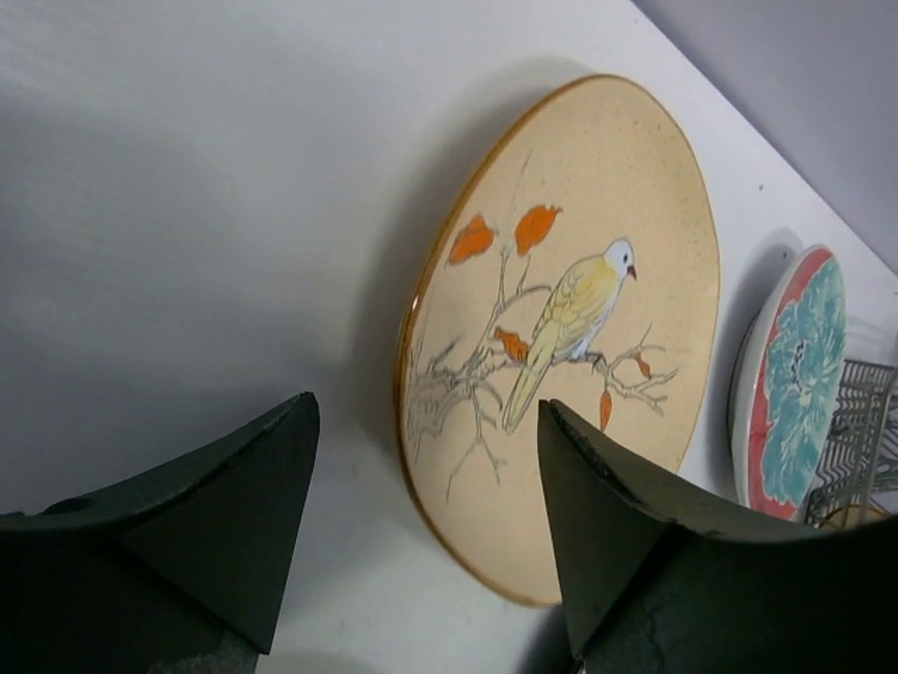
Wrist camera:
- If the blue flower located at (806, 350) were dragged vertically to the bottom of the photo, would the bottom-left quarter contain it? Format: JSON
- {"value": "no"}
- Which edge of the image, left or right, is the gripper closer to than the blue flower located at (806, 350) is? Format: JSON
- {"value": "left"}
